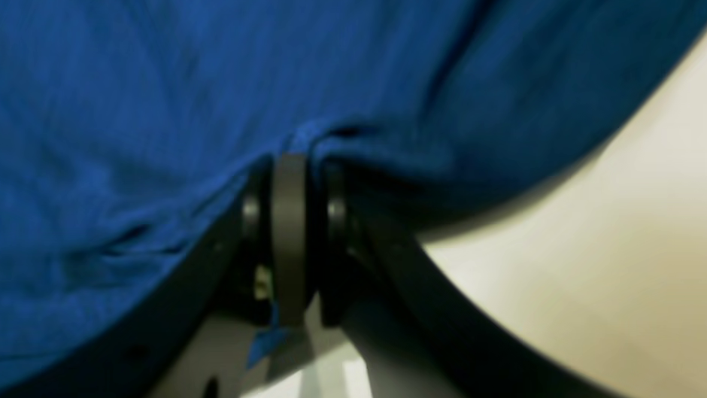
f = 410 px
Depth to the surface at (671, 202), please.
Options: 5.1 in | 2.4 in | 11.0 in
5.1 in
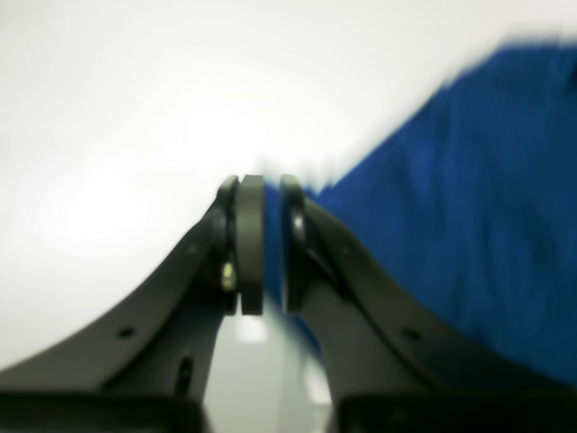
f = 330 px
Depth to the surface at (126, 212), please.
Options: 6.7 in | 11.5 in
6.7 in
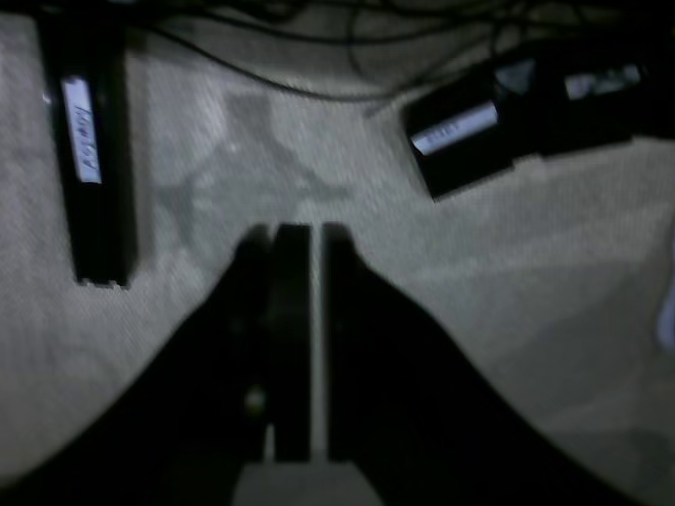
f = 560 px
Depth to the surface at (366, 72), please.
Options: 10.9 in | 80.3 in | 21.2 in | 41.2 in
21.2 in
